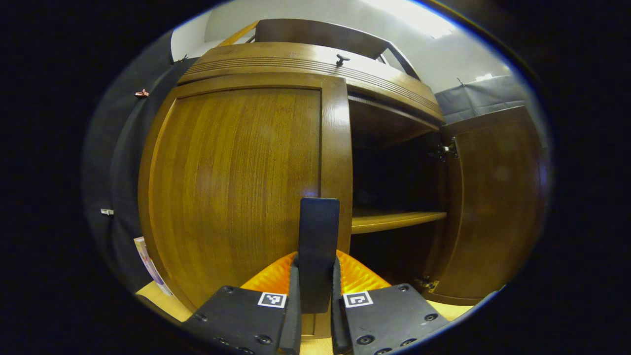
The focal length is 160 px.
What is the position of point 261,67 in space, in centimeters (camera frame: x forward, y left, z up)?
(16.9, 7.8, 19.2)

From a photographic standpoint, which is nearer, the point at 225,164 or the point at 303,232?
the point at 303,232

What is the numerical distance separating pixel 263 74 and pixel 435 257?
54.1cm

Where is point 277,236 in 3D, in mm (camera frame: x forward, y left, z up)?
(147, 36, -64)

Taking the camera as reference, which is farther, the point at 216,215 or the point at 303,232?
the point at 216,215

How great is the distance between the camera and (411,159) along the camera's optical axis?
380 millimetres

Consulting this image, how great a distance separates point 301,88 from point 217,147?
0.12m

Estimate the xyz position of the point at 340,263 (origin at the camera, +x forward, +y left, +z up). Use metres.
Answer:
(0.110, -0.022, -0.076)

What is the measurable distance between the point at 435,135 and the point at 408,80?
16.5 cm

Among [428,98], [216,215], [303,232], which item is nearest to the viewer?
[303,232]

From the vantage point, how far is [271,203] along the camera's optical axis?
149 millimetres

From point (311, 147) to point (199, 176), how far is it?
0.13m

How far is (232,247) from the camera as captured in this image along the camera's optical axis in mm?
138

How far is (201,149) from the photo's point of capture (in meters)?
0.14

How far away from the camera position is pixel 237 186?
0.14m

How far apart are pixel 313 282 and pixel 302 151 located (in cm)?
14.1

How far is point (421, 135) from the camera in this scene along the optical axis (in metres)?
0.33

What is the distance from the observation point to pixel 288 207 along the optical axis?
0.498ft

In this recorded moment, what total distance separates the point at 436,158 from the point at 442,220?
0.17m

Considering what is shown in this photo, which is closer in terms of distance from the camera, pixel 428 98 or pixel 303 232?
pixel 303 232

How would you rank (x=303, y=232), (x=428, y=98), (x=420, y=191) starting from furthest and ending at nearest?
(x=420, y=191), (x=428, y=98), (x=303, y=232)

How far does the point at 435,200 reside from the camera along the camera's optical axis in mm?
296

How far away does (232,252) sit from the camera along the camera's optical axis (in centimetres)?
13.7
